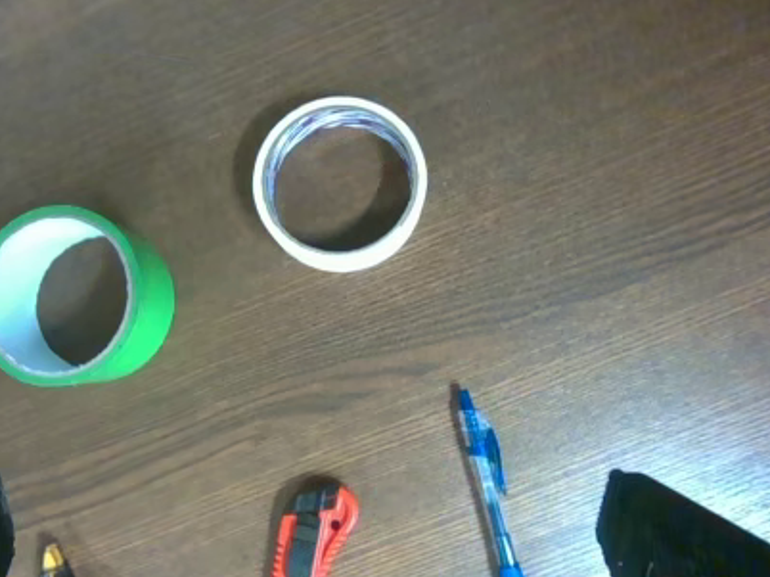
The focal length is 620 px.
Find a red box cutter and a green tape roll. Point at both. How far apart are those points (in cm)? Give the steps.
Red box cutter: at (322, 516), depth ≈ 31.6 cm
Green tape roll: at (50, 229), depth ≈ 32.4 cm
Offset in the image plane ≈ 20.4 cm
Depth offset = 32.4 − 31.6 = 0.8 cm
Total distance = √(offset in the image plane² + depth offset²) = √(20.4² + 0.8²) = 20.4 cm
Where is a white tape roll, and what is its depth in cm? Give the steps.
Pixel: (339, 112)
Opposite edges: (339, 96), (339, 271)
Size in the image = 271 − 96 = 175 px
Actual size ≈ 9.3 cm
Depth = focal length × actual size ÷ size in the image = 620 × 9.3 ÷ 175 = 32.9 cm
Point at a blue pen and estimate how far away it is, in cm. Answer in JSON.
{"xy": [475, 428], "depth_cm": 31.7}
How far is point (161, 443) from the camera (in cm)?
34.0
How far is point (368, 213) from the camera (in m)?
0.34
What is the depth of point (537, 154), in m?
0.34
